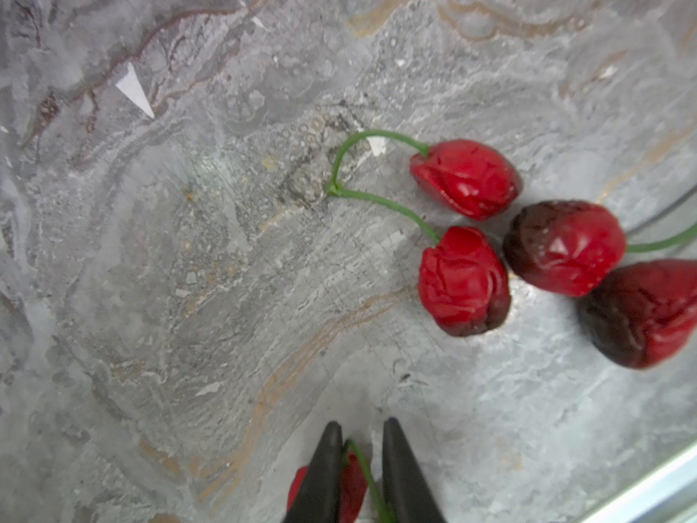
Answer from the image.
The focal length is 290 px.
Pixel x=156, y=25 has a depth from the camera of 11 cm.
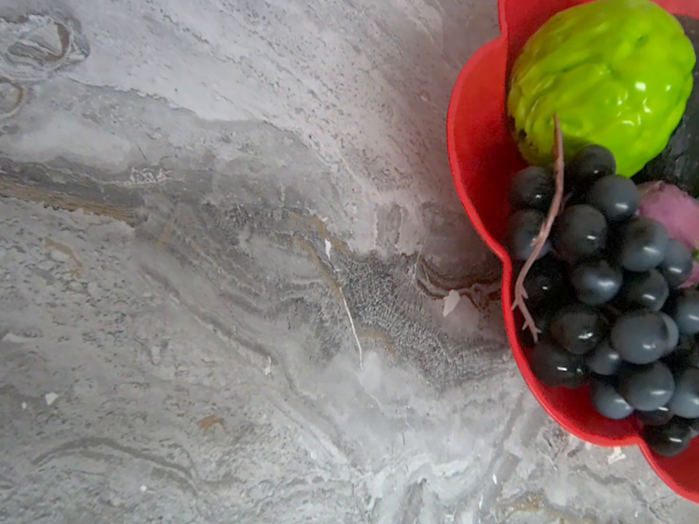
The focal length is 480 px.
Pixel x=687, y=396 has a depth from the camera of 16 cm.
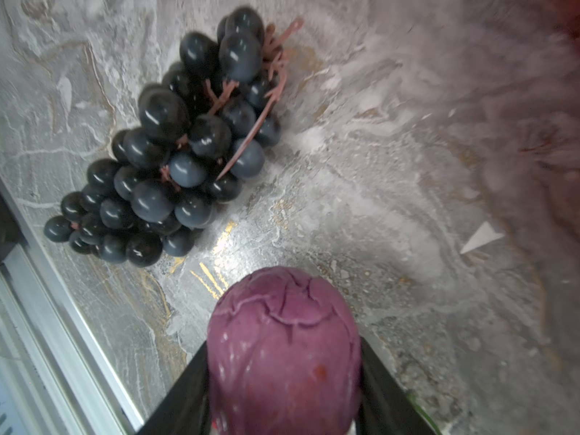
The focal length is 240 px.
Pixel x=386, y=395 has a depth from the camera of 7 cm.
